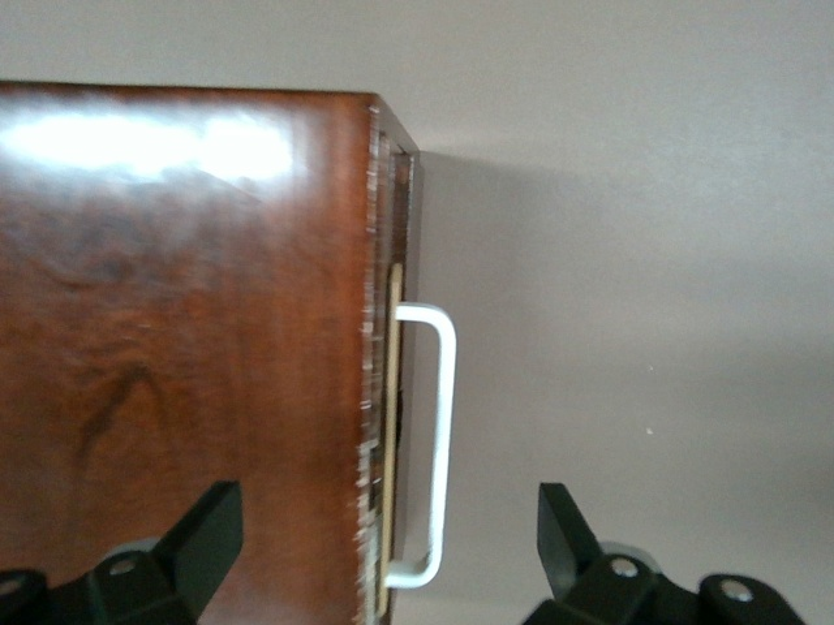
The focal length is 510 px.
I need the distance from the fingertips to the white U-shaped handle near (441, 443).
About 121 millimetres.

